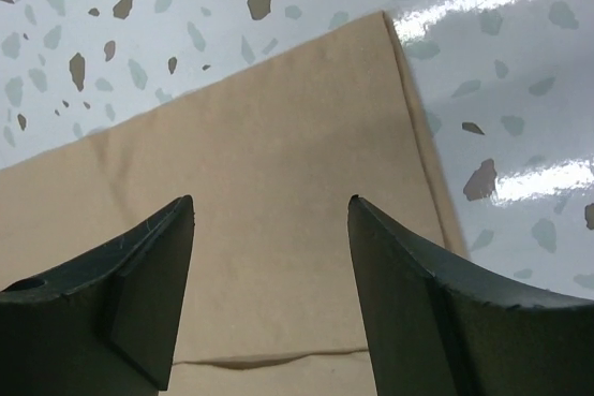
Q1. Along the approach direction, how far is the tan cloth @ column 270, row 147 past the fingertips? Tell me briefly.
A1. That'd be 7.7cm.

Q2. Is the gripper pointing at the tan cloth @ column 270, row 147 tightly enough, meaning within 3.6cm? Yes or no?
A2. no

